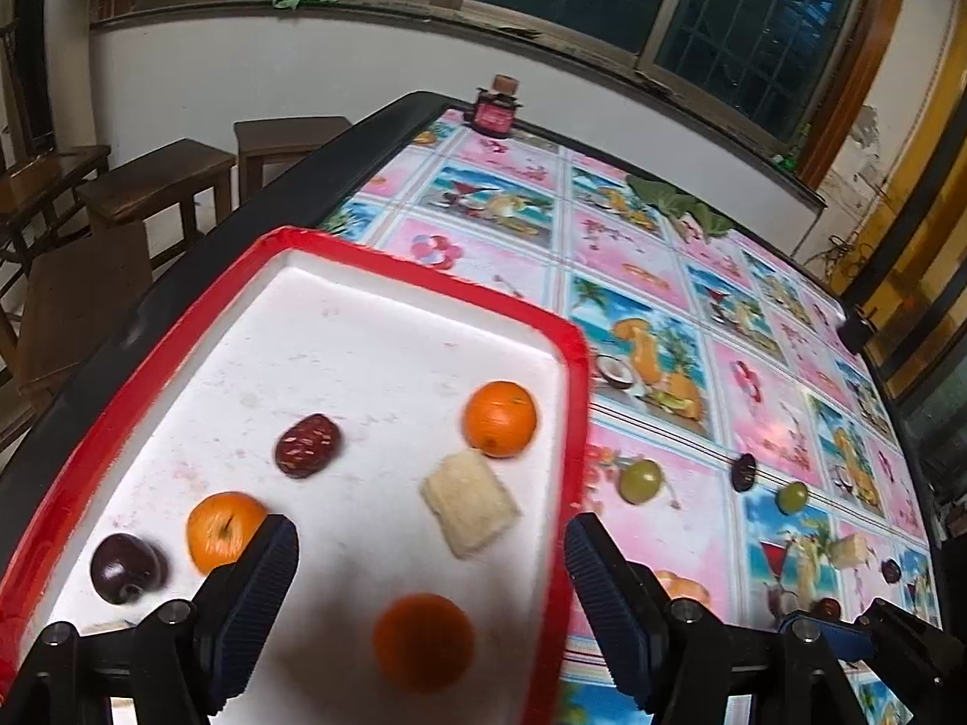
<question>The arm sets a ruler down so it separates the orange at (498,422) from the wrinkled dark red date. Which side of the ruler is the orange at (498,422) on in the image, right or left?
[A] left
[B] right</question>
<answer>B</answer>
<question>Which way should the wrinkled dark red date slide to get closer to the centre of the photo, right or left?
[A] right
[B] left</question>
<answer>A</answer>
